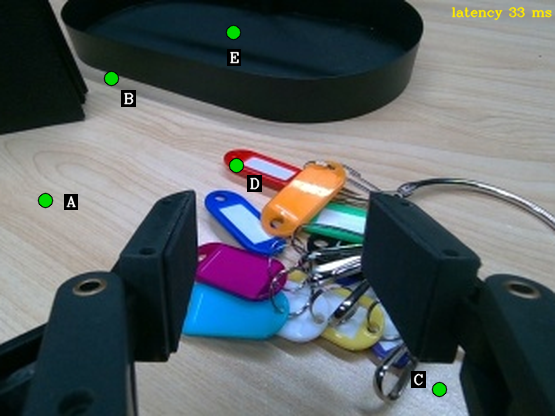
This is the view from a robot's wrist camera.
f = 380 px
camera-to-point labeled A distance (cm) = 19.0
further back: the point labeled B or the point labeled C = point labeled B
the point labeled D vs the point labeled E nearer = point labeled D
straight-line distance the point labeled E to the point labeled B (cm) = 11.2
